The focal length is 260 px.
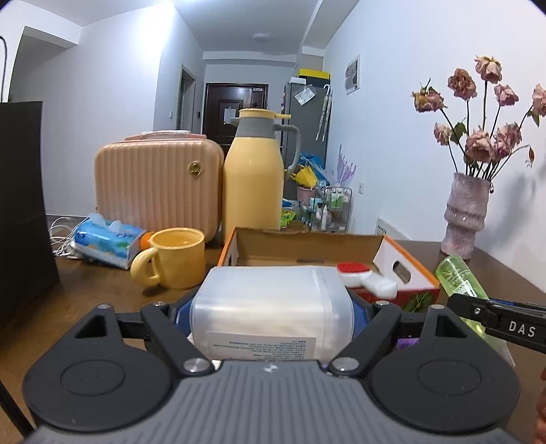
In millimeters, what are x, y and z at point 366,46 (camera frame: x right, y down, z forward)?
(797, -1529, 1652)

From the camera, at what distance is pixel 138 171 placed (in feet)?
1.594

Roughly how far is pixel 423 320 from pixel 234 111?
4.862 metres

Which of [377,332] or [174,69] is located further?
[174,69]

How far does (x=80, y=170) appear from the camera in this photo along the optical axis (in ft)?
7.912

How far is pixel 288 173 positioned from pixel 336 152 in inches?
88.05

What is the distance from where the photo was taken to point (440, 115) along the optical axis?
0.927 m

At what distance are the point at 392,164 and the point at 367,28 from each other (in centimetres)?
130.2

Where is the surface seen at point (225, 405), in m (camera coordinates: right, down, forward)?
(-0.010, 0.038, 0.044)

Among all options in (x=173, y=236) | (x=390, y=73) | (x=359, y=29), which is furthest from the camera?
(x=359, y=29)

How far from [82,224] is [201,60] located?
15.023ft

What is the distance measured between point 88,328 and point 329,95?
3258 mm

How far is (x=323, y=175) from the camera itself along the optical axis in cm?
248.3

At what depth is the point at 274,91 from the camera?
426.0cm

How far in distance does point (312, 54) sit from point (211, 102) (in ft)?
6.904

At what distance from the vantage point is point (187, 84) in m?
3.526

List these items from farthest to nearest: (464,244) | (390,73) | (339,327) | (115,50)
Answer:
(115,50) → (390,73) → (464,244) → (339,327)

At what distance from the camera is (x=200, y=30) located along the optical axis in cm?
282.9

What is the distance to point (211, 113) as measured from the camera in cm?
435.0

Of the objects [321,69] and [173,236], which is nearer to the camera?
[173,236]

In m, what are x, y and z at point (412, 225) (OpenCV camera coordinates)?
(0.745, -0.014, 1.213)

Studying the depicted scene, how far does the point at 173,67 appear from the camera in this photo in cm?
257.8

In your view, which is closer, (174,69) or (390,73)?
(390,73)
